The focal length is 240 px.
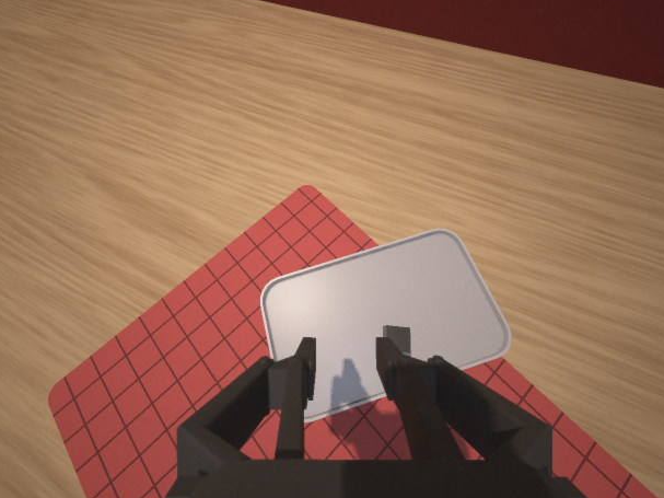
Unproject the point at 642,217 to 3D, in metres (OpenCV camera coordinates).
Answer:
(0.361, -0.038, 0.294)

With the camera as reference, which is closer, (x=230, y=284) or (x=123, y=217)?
(x=230, y=284)

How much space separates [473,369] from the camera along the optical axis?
0.807 feet

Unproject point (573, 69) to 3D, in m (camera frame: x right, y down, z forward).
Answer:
(0.367, -0.274, 0.376)

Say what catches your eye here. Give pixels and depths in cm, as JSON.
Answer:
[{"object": "cube", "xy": [398, 336], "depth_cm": 23.4}, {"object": "tray", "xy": [379, 296], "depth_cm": 26.9}]

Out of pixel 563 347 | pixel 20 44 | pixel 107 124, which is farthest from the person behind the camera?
pixel 20 44

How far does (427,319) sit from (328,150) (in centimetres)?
25.0

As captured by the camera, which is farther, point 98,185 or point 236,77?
point 236,77

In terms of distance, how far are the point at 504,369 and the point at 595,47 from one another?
0.460 m

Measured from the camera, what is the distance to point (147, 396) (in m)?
0.246

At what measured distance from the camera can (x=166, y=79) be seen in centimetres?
40.4

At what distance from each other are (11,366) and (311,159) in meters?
0.416

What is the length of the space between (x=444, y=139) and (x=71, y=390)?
1.737 ft

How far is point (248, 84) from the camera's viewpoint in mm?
392

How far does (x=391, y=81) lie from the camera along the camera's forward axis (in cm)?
38.2

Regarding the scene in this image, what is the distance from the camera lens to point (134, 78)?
409mm

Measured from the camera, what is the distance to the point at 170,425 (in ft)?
0.779

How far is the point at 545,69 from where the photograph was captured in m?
0.378
